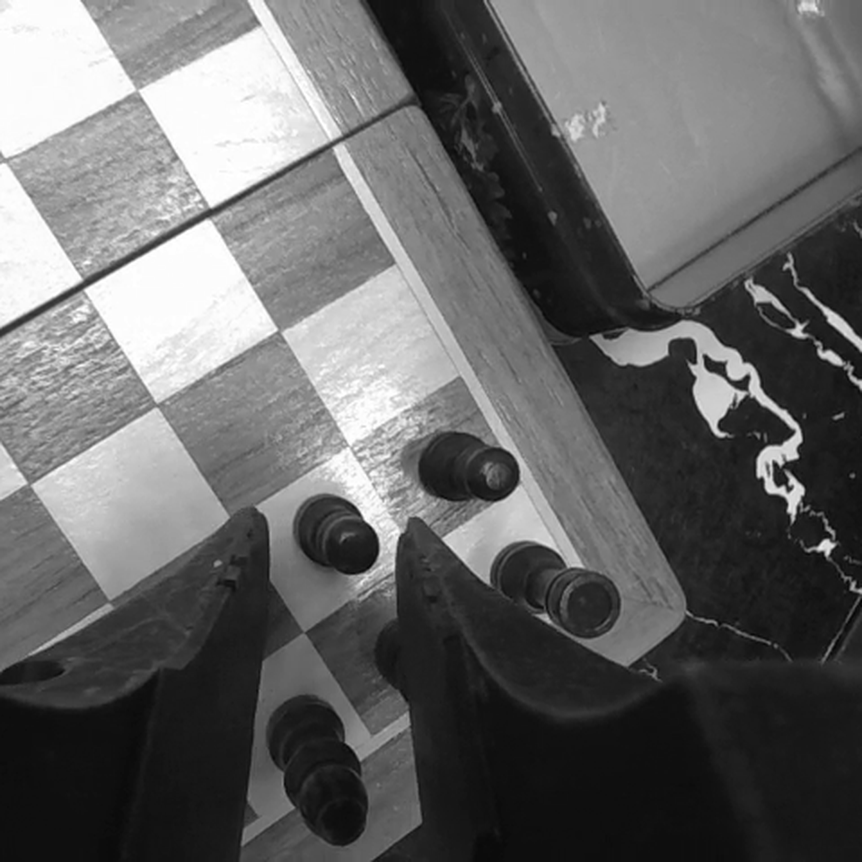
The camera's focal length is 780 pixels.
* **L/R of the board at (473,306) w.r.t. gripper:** Right.
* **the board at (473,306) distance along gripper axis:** 2.2 inches.
